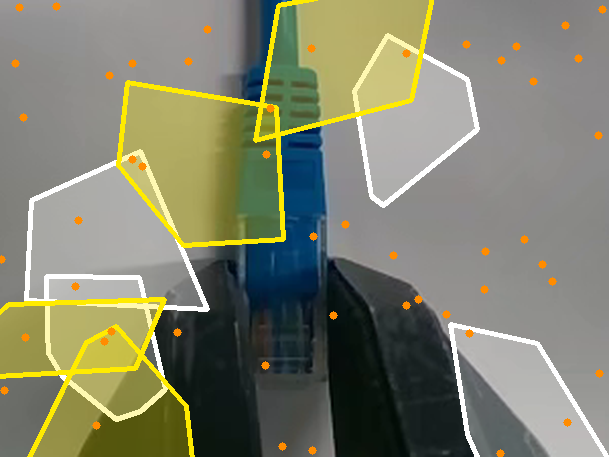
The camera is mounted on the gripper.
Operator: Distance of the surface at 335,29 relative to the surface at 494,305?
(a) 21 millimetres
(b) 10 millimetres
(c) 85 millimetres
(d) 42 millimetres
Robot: (d)
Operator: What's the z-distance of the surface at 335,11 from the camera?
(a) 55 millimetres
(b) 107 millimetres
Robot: (b)
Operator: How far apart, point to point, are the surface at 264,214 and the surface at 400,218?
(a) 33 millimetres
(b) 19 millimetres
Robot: (b)
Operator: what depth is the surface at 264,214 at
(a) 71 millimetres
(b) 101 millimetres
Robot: (b)
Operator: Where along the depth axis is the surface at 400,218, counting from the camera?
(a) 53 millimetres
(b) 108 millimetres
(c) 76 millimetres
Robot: (b)
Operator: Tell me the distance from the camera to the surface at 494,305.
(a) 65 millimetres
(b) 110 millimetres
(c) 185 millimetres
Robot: (b)
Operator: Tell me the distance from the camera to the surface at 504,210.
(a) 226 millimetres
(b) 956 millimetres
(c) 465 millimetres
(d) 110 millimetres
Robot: (d)
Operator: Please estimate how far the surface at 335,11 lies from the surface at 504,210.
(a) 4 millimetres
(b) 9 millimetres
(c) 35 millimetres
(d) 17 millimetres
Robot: (c)
